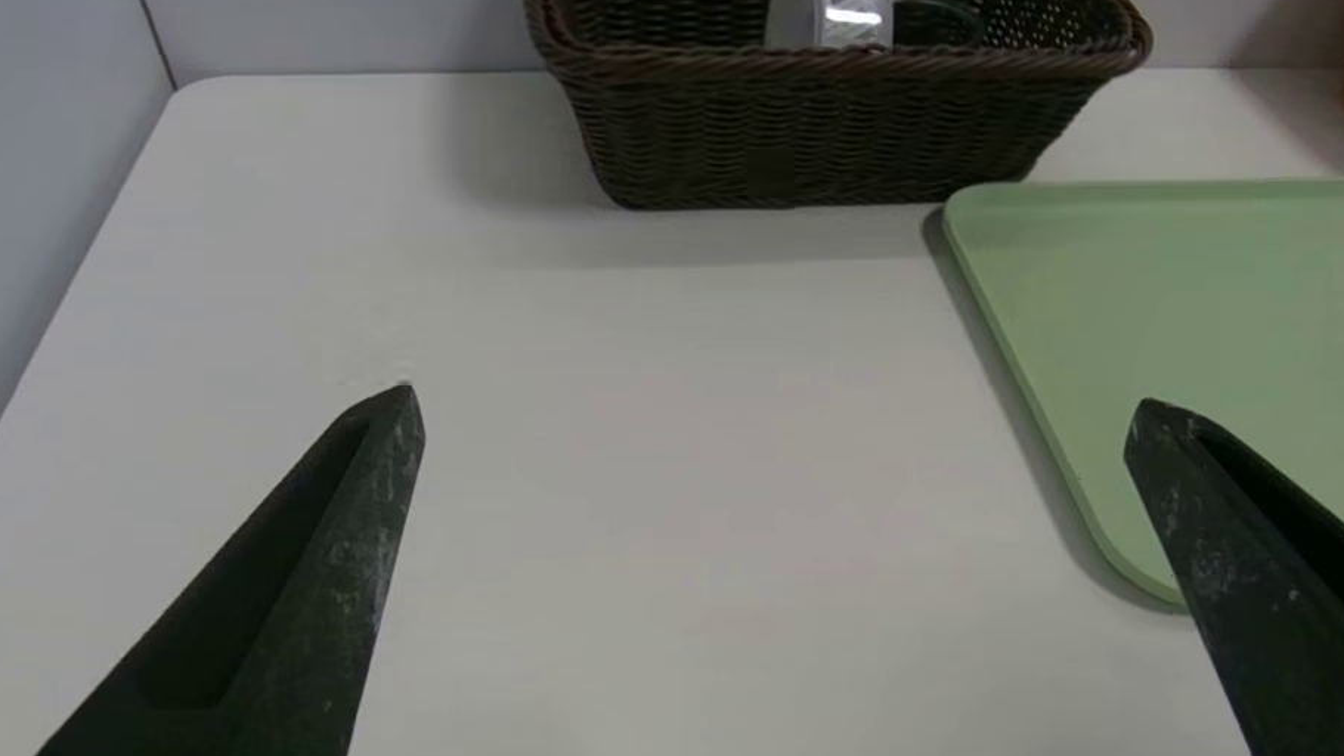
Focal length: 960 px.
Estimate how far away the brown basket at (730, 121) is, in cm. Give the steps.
Physical size ≈ 27.1 cm
Edge pixels: (545, 60), (1142, 60)
Size in pixels = 1142 - 545 = 597 px
Distance from the camera = focal length × physical size / size in pixels = 960 × 27.1 / 597 = 43.6 cm
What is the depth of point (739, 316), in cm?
44.8
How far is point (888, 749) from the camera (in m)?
0.303
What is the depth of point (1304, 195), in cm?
53.2
